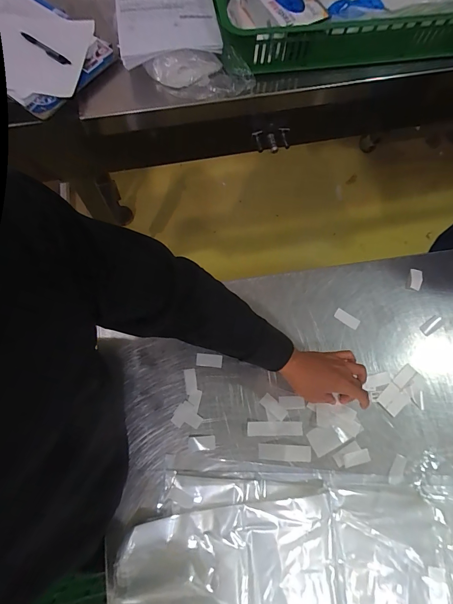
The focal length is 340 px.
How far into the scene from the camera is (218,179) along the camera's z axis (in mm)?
1605

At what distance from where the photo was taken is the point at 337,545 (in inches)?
19.73

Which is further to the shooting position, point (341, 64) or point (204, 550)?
point (341, 64)

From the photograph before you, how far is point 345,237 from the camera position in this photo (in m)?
1.72

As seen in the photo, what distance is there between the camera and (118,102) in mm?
683

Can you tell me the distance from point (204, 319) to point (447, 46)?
0.83 metres

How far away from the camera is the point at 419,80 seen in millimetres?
788

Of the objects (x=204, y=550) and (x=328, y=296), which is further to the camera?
(x=328, y=296)

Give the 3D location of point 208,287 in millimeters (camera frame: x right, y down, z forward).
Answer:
(-24, -19, 432)

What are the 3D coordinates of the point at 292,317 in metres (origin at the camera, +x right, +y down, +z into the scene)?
(0.121, 0.029, 0.618)

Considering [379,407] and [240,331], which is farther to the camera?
[379,407]

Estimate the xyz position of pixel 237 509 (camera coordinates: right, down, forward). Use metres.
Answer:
(0.017, 0.310, 0.503)

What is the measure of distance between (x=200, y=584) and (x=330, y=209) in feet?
5.32

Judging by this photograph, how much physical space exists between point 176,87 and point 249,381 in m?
0.59

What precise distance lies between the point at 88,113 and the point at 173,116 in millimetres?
173

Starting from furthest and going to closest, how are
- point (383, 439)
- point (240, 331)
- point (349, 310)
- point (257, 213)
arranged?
point (257, 213) → point (349, 310) → point (383, 439) → point (240, 331)

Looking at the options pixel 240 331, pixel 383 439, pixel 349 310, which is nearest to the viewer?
pixel 240 331

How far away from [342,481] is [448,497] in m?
0.16

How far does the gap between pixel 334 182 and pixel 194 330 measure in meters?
1.52

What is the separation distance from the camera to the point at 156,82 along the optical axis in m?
0.69

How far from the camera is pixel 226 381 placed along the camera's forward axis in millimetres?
575

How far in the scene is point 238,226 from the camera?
1631 millimetres

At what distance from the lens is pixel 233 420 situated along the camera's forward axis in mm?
556
